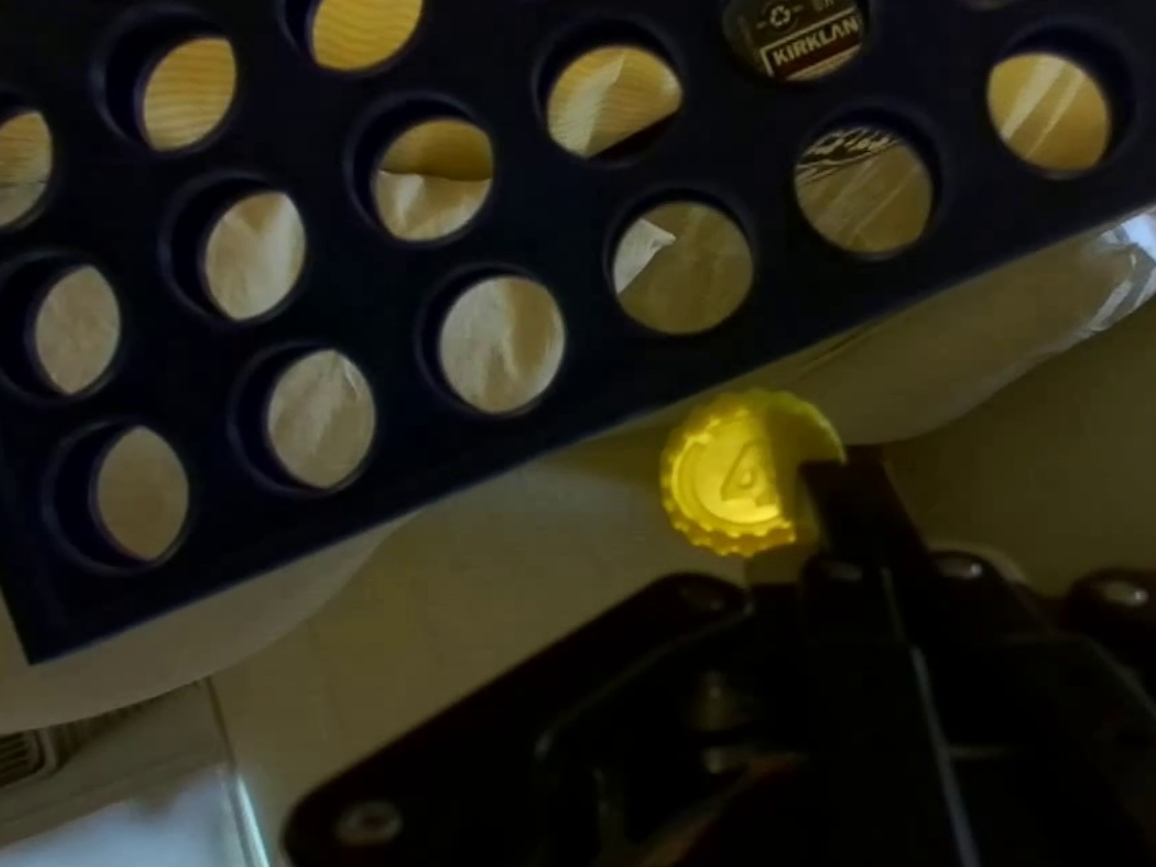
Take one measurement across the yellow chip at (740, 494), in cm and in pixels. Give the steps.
True size ~ 3.1 cm
Edges: (713, 552), (789, 392)
Size in the image = sqrt((789 - 713)**2 + (552 - 392)**2) = 177 px
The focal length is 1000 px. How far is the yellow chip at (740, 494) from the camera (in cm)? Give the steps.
Distance from the camera = focal length * true size / size in the image = 1000 * 3.1 / 177 = 17.5 cm
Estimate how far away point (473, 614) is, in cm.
142.5
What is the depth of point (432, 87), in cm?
17.3
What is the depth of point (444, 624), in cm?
139.9
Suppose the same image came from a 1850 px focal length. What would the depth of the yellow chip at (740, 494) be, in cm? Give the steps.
Distance from the camera = focal length * true size / size in the image = 1850 * 3.1 / 177 = 32.4 cm
